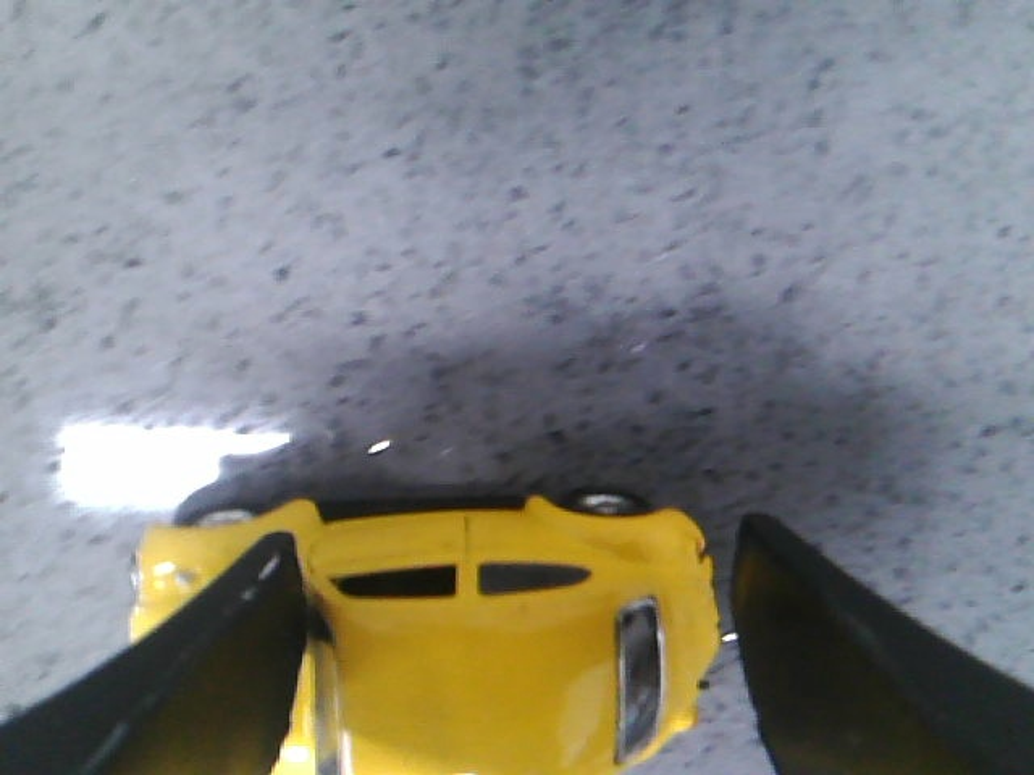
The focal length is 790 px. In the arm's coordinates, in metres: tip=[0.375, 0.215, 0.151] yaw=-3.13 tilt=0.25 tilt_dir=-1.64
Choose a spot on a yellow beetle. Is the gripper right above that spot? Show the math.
Yellow beetle: pixel (537, 636)
Where the gripper would land: (532, 587)
Error right in the picture ~ 0.000 m
Error up in the picture ~ -0.005 m
Picture right, in the arm's axes = (cos(yaw), sin(yaw)) = (cos(-3.13), sin(-3.13)) = (-1.000, -0.012)
Picture up, in the arm's axes = (-sin(yaw), cos(yaw)) = (0.012, -1.000)
Move = error right * picture right + error up * picture up = 0.000 * (-1.000, -0.012) + (-0.005) * (0.012, -1.000) = (0.000, 0.005) m
Goal = tip + move = (0.375, 0.215) + (0.000, 0.005) = (0.375, 0.220) m
Distance to move = sqrt(0.000**2 + 0.005**2) = 0.005 m
Lined up (within 0.02 m)? 0.005 < 0.02, so yes
